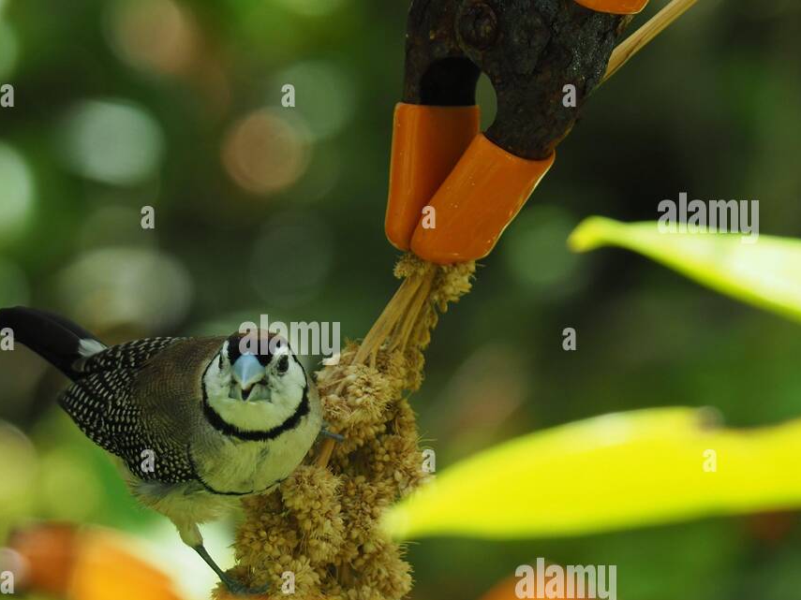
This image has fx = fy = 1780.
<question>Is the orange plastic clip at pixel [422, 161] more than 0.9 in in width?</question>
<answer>No</answer>
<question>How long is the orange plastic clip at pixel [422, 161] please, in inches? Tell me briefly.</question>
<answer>Maybe 1.1 in.</answer>
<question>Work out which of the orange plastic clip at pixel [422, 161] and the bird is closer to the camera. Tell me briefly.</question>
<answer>Closer: the orange plastic clip</answer>
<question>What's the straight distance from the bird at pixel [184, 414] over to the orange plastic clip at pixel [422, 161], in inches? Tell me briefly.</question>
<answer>approx 3.6 in</answer>
